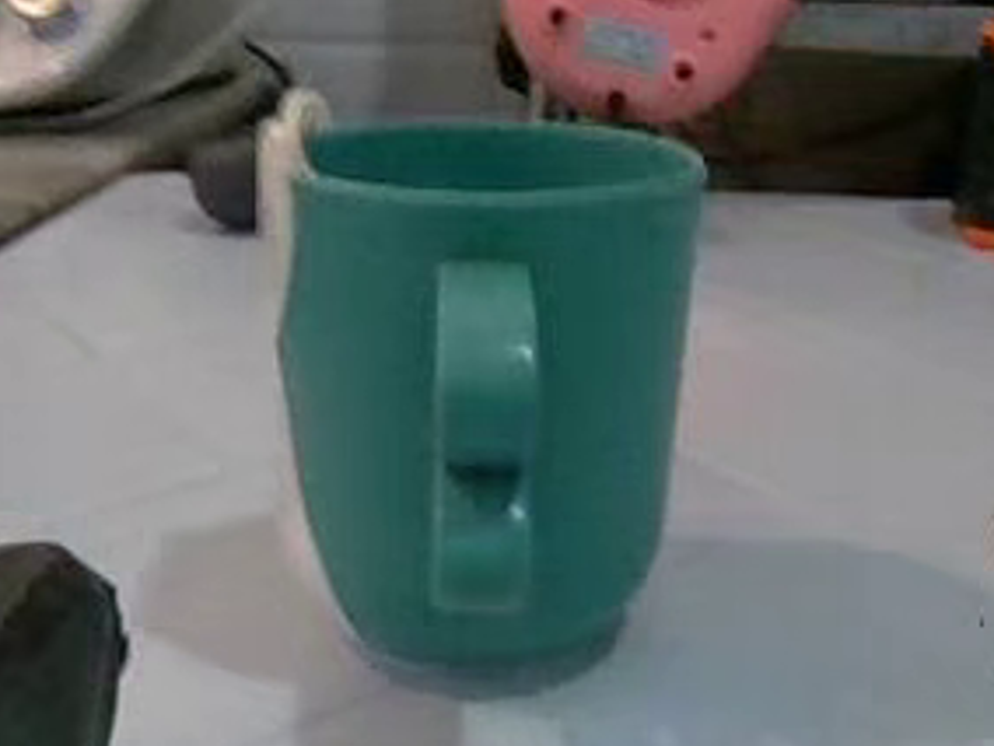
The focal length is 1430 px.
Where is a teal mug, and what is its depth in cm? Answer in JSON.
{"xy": [481, 344], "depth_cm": 21.8}
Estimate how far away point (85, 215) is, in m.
0.65
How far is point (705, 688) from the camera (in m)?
0.28
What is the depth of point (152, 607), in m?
0.31
